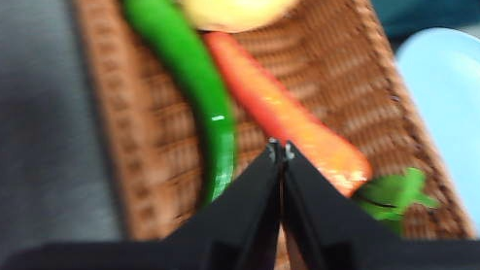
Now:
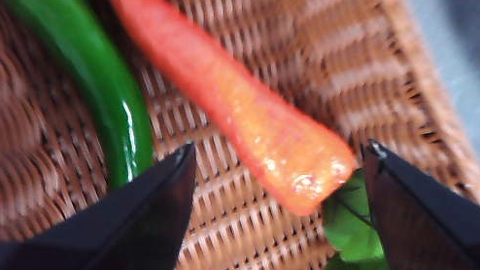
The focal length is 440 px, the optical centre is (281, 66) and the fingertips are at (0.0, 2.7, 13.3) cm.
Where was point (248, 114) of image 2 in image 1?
[303, 130]
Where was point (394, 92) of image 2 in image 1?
[394, 127]
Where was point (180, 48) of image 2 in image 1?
[260, 84]
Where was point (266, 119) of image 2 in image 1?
[315, 134]
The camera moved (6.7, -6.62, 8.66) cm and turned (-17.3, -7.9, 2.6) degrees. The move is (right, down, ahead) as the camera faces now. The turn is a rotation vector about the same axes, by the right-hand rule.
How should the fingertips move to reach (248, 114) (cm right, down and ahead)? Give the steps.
In image 1: (303, 130)
Lens distortion: small
Corrected for the turn = (303, 130) rotated by (17.3, 7.9, -2.6) degrees = (365, -7)
Shift in y = -7 - 114 = -121 px
Pixels from centre = -7 - 66 = -73 px
Depth = (focal length * move down - pixels from centre * move ahead) / shift = (440 * (-6.62) - (-73) * 8.66) / (-121) = (-2912.8 - (-632.18)) / (-121) = -2280.62 / (-121) = 18.8 cm
Right of the camera = (x - centre x) * depth / focal length = (248 - 281) * 18.8 / 440 = -1.4 cm
Down from the camera = (y - centre y) * depth / focal length = (114 - 66) * 18.8 / 440 = 2.1 cm
Offset = (right, down, depth) - fingertips = (-1.4, 2.1, 18.8) - (0.0, 2.7, 13.3) = (-1.4, -0.6, 5.5) cm
Between the fingers? no
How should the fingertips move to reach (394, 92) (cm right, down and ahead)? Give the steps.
In image 1: (394, 127)
Lens distortion: small
Corrected for the turn = (394, 127) rotated by (17.3, 7.9, -2.6) degrees = (462, -14)
Shift in y = -14 - 92 = -106 px
Pixels from centre = -14 - 66 = -80 px
Depth = (focal length * move down - pixels from centre * move ahead) / shift = (440 * (-6.62) - (-80) * 8.66) / (-106) = (-2912.8 - (-692.8)) / (-106) = -2220 / (-106) = 20.9 cm
Right of the camera = (x - centre x) * depth / focal length = (394 - 281) * 20.9 / 440 = 5.4 cm
Down from the camera = (y - centre y) * depth / focal length = (92 - 66) * 20.9 / 440 = 1.2 cm
Offset = (right, down, depth) - fingertips = (5.4, 1.2, 20.9) - (0.0, 2.7, 13.3) = (5.4, -1.5, 7.6) cm
Between the fingers? no
